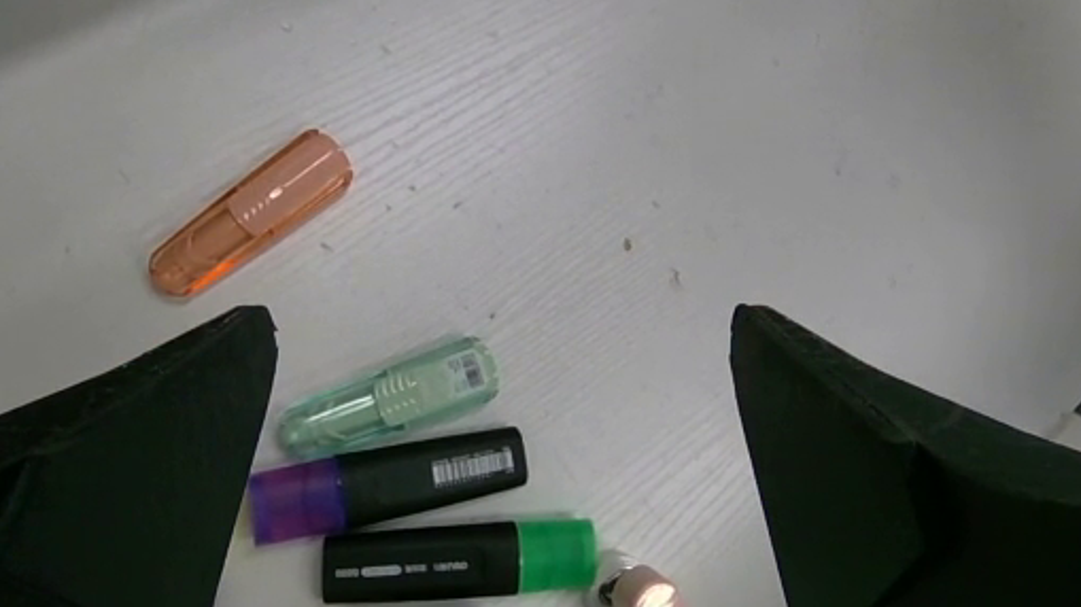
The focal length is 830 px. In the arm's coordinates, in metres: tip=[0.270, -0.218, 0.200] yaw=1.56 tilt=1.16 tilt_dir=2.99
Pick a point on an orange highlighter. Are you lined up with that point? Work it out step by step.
Orange highlighter: pixel (306, 172)
Where the gripper would land if lowered straight down: (378, 387)
Error right in the image: about -0.031 m
Error up in the image: about 0.082 m
Image right, in the arm's axes = (cos(yaw), sin(yaw)) = (cos(1.56), sin(1.56)) = (0.011, 1.000)
Image up, in the arm's axes = (-sin(yaw), cos(yaw)) = (-1.000, 0.011)
Move = error right * image right + error up * image up = -0.031 * (0.011, 1.000) + 0.082 * (-1.000, 0.011) = (-0.082, -0.030) m
Target = tip + move = (0.270, -0.218) + (-0.082, -0.030) = (0.188, -0.248) m
Distance to move = sqrt((-0.082)^2 + (-0.030)^2) = 0.087 m
Lined up (within 0.02 m)? 0.087 >= 0.02, so no
